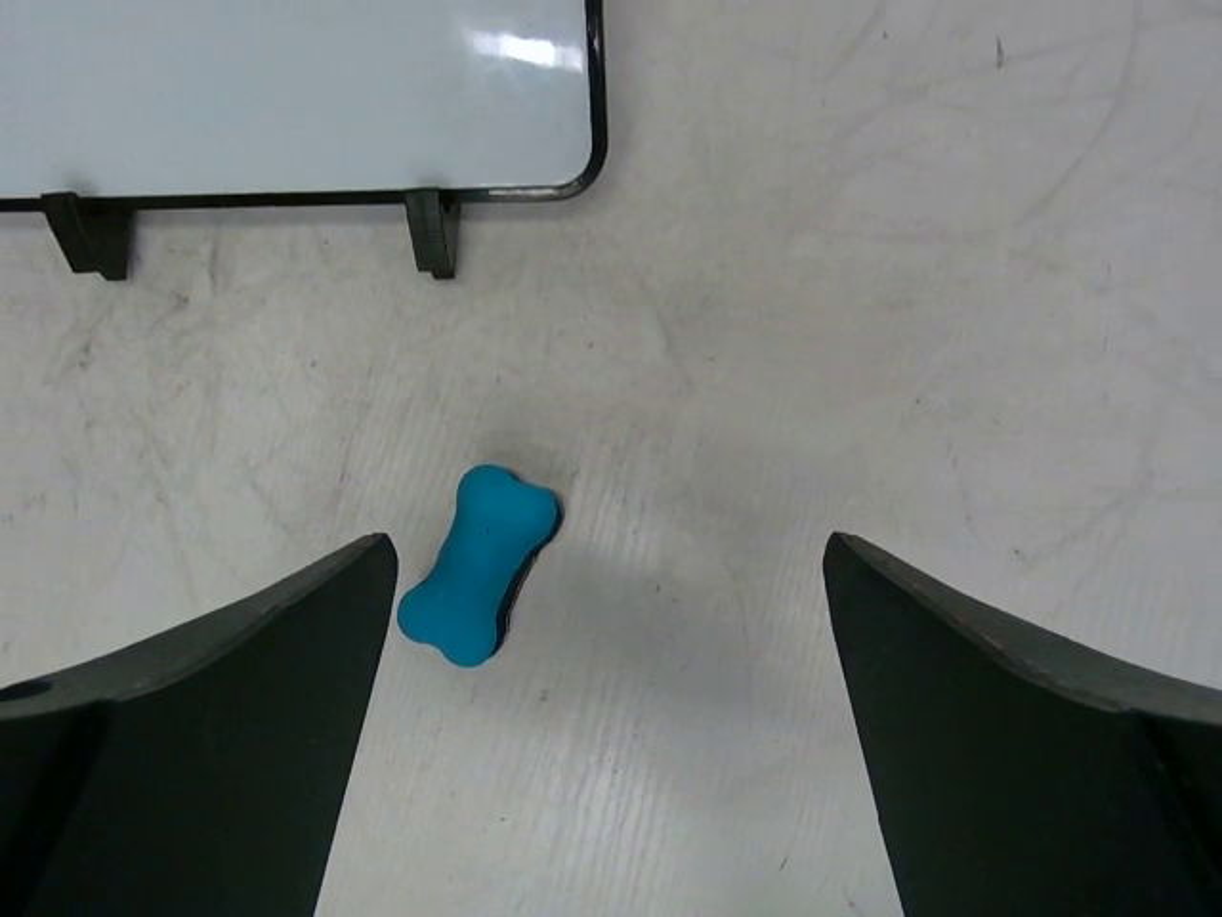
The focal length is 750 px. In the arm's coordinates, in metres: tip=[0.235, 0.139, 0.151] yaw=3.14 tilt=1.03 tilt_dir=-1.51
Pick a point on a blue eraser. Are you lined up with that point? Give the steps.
Blue eraser: at (506, 516)
Going straight down, the gripper lands at: (646, 566)
Error right in the image ≈ -0.050 m
Error up in the image ≈ 0.018 m
Image right, in the arm's axes = (cos(yaw), sin(yaw)) = (cos(3.14), sin(3.14)) = (-1.000, 0.002)
Image up, in the arm's axes = (-sin(yaw), cos(yaw)) = (-0.002, -1.000)
Move = error right * image right + error up * image up = -0.050 * (-1.000, 0.002) + 0.018 * (-0.002, -1.000) = (0.050, -0.018) m
Target = tip + move = (0.235, 0.139) + (0.050, -0.018) = (0.285, 0.121) m
Length of the move = sqrt(0.050^2 + (-0.018)^2) = 0.053 m
Lined up (within 0.02 m)? 0.053 >= 0.02, so no
